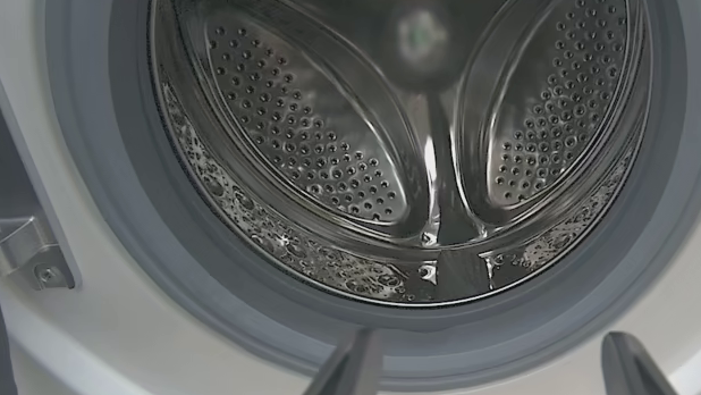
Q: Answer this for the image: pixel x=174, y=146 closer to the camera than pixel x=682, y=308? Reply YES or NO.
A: NO
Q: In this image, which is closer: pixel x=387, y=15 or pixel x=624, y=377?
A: pixel x=624, y=377
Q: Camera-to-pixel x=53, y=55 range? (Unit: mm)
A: 293 mm
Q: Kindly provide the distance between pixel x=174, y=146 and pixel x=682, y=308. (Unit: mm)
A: 330 mm
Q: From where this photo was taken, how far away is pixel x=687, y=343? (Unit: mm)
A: 306 mm
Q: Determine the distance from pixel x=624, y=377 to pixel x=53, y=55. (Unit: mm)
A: 287 mm
